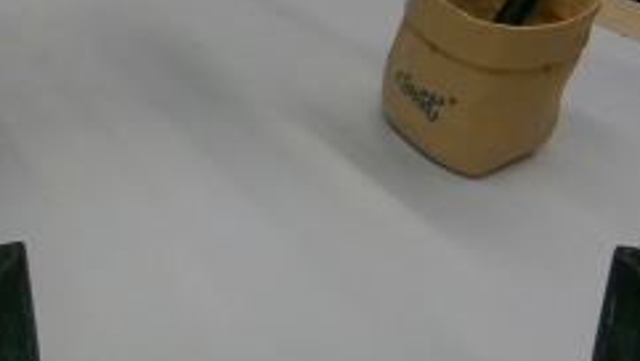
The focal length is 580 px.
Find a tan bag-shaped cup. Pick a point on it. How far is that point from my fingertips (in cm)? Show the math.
Where the fingertips would meet: at (310, 261), depth ≈ 11.2 cm
Tan bag-shaped cup: at (474, 75), depth ≈ 23.7 cm
Ahead = object depth − fingertip depth = 23.7 − 11.2 = 12.5 cm
Right of the fingertips ≈ 7.7 cm
Down from the fingertips ≈ -6.9 cm
Total distance = √(ahead² + right² + down²) = √(12.5² + 7.7² + (-6.9)²) = 16.2 cm
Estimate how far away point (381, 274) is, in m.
0.232
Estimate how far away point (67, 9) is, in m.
0.408
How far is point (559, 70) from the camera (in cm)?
23.6
